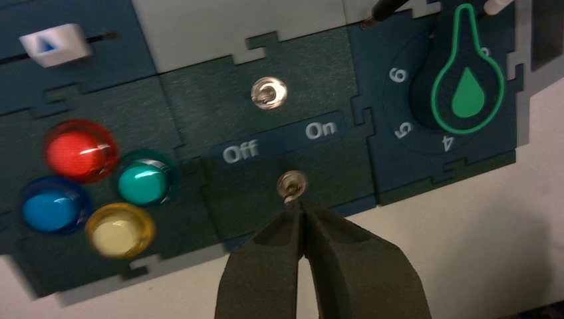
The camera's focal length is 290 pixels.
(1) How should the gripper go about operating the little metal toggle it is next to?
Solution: Nudge its lever gently sideways.
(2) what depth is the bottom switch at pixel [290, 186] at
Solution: It's about 165 mm away.
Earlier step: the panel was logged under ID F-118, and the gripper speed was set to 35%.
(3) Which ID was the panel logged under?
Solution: F-118
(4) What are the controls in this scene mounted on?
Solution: They are mounted on a dark panel made of interlocking puzzle-like pieces, set on a pale surface.
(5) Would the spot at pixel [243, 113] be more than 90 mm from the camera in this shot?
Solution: yes
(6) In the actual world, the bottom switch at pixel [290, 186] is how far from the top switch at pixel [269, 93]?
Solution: It comes to 53 mm.
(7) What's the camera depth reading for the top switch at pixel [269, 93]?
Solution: Somewhere near 149 mm.
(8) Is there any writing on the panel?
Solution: Yes, there are words and numbers printed on it.
